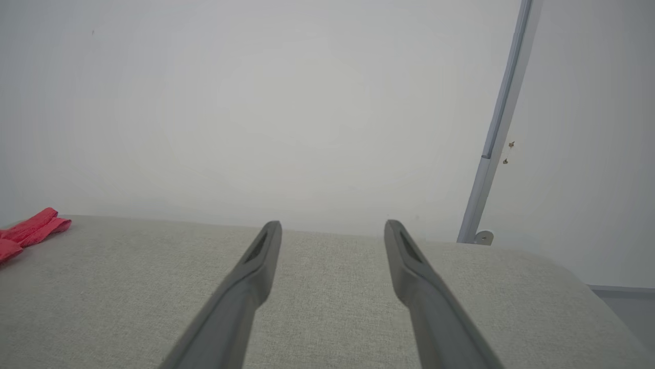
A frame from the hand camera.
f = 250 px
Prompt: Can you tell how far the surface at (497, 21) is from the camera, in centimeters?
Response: Measured from the camera, the surface at (497, 21) is 41.3 cm away.

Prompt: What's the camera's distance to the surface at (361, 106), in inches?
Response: In camera coordinates, the surface at (361, 106) has a depth of 19.1 in.

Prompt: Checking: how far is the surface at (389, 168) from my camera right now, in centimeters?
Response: The surface at (389, 168) is at a depth of 53.1 cm.

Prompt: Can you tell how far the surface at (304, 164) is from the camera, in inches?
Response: The estimated depth of the surface at (304, 164) from the camera is 21.5 in.

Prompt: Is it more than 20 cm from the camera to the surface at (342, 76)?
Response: yes

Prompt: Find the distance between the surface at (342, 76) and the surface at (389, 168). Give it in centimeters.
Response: The vector from the surface at (342, 76) to the surface at (389, 168) has a length of 20.6 cm.

